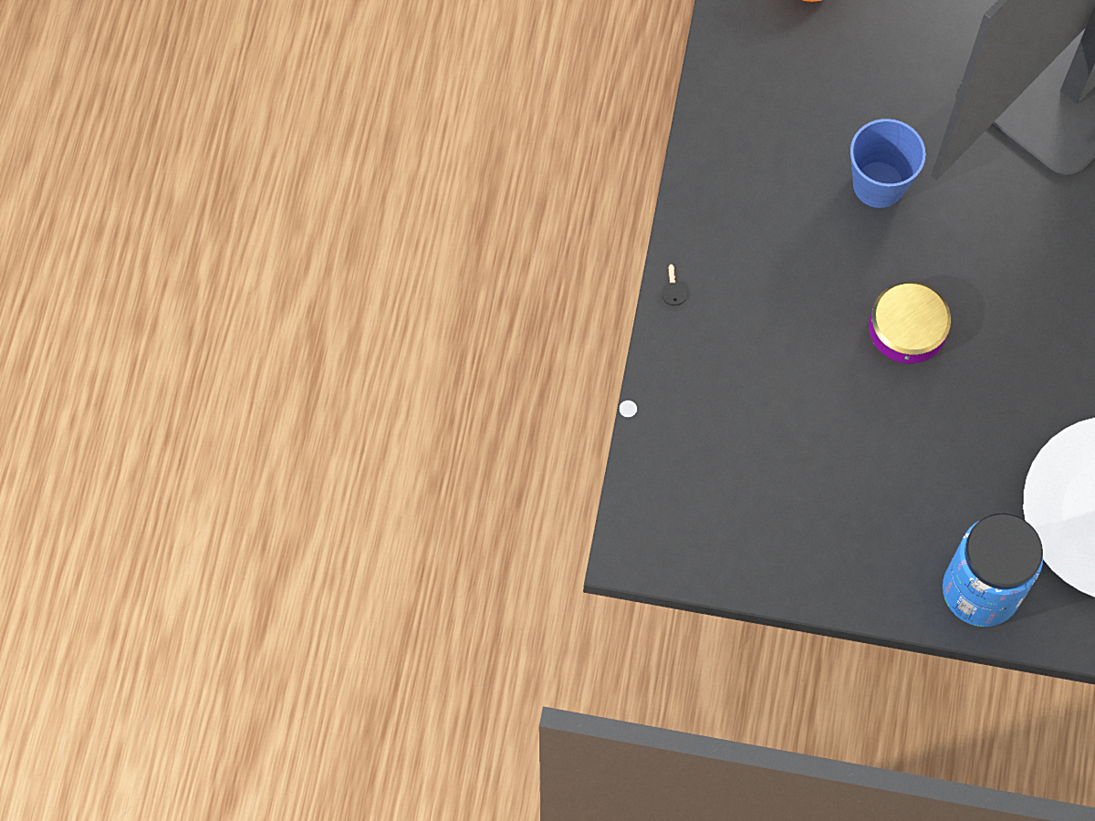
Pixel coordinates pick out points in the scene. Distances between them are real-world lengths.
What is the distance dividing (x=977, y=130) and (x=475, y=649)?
3.535 feet

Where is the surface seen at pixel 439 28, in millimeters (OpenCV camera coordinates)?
(-158, -559, 3608)

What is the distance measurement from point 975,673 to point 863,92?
881 mm

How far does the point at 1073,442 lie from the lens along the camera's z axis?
8.585ft

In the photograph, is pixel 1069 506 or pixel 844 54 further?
pixel 844 54

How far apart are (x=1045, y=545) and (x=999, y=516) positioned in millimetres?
142

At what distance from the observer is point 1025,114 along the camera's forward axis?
276.2 centimetres

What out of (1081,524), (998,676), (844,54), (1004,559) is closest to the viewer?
(1004,559)

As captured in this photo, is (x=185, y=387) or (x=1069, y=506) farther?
(x=185, y=387)

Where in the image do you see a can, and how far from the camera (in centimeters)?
(910, 322), 264.5 centimeters

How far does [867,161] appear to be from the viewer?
2.741 meters

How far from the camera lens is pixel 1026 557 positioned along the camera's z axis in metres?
2.439

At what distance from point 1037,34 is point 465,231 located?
3.902ft

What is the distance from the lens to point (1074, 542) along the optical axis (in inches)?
101.96

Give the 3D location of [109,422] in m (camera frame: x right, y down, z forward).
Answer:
(-0.603, 0.017, 3.389)

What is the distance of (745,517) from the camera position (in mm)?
2604

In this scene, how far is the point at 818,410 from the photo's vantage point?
2647mm

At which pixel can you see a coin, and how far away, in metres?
[628, 409], 2.645 metres

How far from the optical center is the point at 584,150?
3.537m
